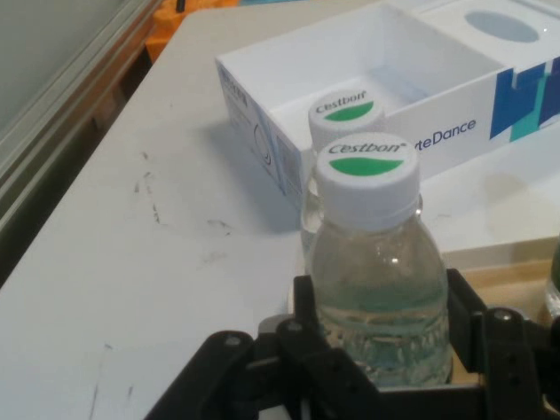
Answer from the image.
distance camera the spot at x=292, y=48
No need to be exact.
55 cm
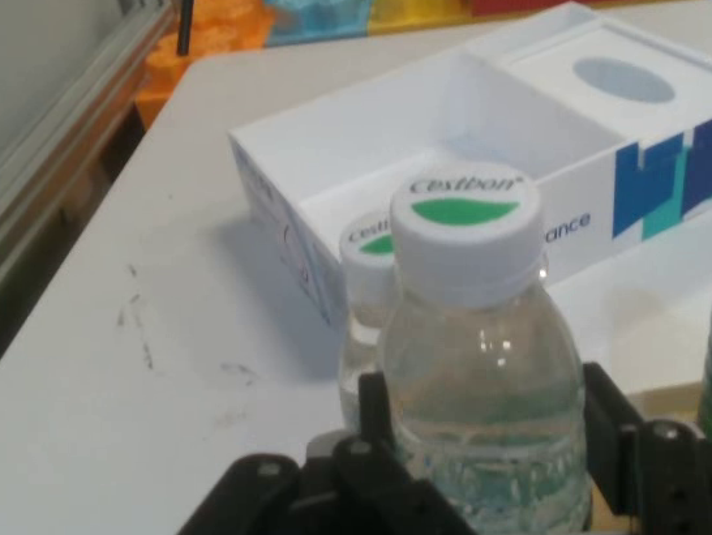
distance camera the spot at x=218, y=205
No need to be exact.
62 cm
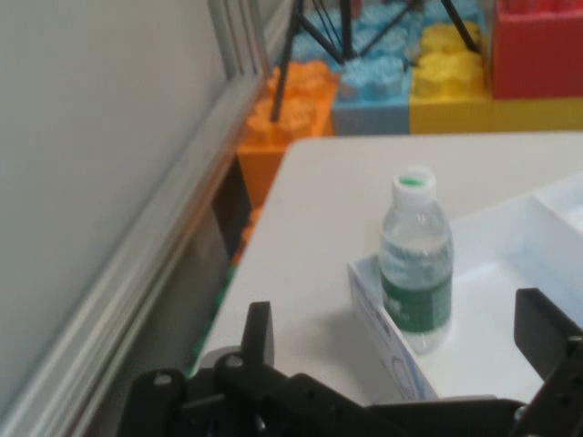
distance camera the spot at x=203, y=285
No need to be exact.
106 cm
